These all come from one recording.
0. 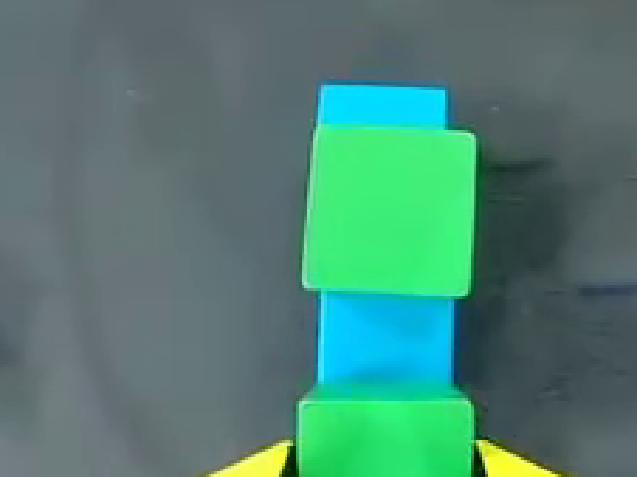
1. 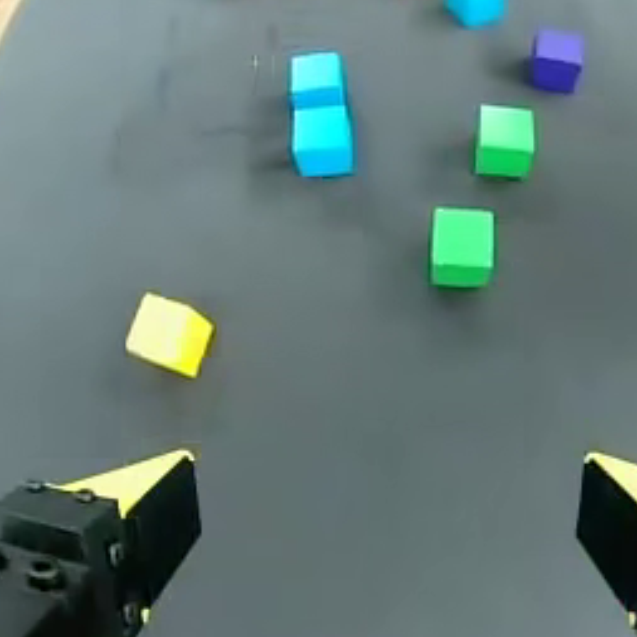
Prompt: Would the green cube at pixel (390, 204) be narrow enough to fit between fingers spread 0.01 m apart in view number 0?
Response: No.

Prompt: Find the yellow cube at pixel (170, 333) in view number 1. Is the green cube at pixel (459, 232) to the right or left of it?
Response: right

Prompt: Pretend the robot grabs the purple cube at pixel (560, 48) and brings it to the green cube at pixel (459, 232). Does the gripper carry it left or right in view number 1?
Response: left

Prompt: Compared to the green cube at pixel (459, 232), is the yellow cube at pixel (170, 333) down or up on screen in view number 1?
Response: down

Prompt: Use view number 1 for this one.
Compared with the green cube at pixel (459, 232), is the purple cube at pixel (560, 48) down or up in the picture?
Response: up

